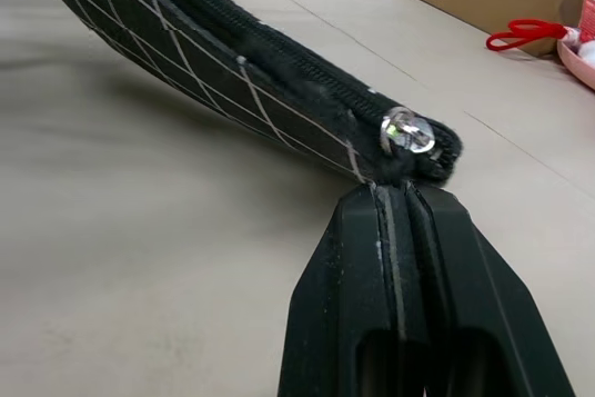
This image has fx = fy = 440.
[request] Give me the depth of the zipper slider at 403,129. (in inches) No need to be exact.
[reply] ~4 inches
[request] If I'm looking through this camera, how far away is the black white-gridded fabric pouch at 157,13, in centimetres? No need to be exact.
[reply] ~16 centimetres
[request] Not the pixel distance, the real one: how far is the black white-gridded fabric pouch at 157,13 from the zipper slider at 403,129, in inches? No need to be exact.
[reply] ~4 inches
